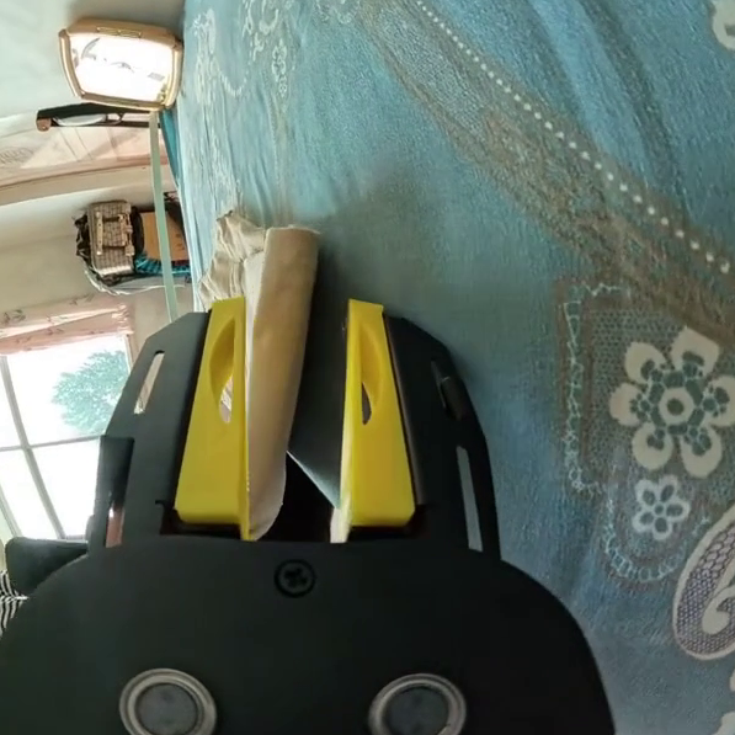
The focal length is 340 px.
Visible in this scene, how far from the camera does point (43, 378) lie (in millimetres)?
2196

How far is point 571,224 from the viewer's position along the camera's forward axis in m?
0.081

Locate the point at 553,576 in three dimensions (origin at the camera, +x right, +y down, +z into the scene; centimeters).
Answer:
(6.6, 7.2, 10.1)

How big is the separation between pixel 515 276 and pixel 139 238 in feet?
7.930

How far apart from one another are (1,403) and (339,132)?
386.7 centimetres

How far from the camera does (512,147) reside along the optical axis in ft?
0.284

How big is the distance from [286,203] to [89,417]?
11.226 ft

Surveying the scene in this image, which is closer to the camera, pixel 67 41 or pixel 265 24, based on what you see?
pixel 265 24

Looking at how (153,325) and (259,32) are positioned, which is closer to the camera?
(259,32)

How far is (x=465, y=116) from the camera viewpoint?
0.314 ft

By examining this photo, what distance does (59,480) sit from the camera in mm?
2489

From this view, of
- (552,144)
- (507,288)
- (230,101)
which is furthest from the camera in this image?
(230,101)

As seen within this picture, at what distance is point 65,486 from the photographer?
2.537 meters

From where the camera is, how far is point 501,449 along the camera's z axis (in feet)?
0.387

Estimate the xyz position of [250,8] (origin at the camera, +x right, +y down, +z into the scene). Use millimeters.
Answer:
(-93, -343, 202)

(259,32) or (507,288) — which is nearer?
(507,288)

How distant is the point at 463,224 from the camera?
0.368ft

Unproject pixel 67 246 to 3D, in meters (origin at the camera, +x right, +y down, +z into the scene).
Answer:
(-2.389, -0.916, 1.953)

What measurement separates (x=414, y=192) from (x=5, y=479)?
4356 millimetres

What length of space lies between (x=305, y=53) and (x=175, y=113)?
950 mm

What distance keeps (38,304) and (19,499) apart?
220.5cm

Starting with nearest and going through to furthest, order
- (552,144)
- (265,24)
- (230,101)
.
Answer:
(552,144)
(265,24)
(230,101)

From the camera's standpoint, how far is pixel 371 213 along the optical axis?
0.510ft
